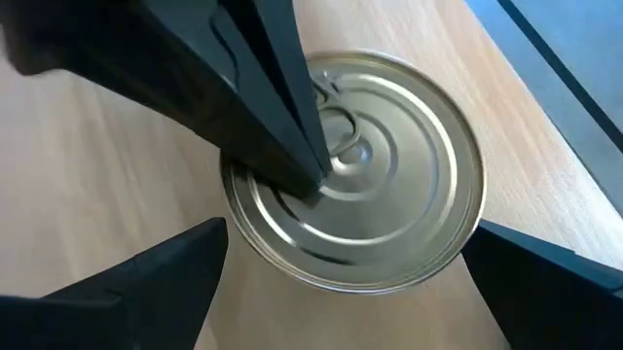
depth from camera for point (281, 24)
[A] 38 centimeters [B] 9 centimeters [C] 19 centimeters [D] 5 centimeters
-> B
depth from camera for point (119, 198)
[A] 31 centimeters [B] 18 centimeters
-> B
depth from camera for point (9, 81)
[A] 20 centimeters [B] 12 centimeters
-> A
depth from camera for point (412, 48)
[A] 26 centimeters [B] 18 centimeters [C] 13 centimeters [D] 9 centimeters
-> B
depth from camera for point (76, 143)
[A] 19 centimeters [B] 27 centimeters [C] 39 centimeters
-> A
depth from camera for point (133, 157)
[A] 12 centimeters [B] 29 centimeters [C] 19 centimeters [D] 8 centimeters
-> C
